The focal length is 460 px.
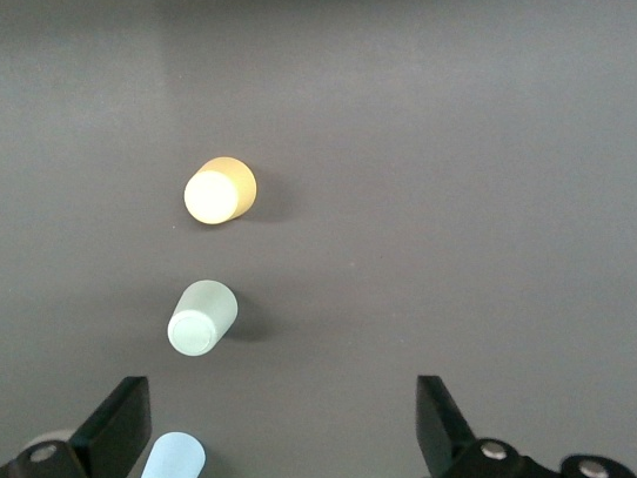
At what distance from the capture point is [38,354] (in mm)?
607

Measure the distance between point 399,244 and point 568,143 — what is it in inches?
9.22

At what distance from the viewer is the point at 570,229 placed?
57.2 cm

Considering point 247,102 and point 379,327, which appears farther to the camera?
point 379,327

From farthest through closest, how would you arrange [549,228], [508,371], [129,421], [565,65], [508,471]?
[508,371] > [549,228] > [565,65] > [129,421] > [508,471]

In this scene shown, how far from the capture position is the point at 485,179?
559 mm

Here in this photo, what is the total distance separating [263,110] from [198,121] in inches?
3.18

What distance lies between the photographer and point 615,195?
0.563 meters

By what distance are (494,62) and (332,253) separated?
0.295 metres

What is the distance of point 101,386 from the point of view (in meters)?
0.618

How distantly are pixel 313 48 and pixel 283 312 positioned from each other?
0.329m

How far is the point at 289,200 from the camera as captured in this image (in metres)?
0.563

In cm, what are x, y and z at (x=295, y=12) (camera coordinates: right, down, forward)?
(-2.6, -26.1, 51.7)

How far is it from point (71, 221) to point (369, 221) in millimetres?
380

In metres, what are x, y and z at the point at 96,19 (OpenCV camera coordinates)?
(-0.260, -0.258, 0.516)

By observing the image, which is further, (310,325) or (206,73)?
(310,325)

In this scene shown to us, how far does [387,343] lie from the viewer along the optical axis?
0.605m

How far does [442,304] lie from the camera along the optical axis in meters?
0.593

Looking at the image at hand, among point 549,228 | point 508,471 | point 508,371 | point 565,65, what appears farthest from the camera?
point 508,371

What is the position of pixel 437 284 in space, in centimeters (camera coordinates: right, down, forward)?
(15.2, 5.8, 58.7)

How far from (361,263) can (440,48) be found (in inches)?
10.71

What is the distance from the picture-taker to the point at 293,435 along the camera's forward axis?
0.634m

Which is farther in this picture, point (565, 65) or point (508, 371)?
point (508, 371)
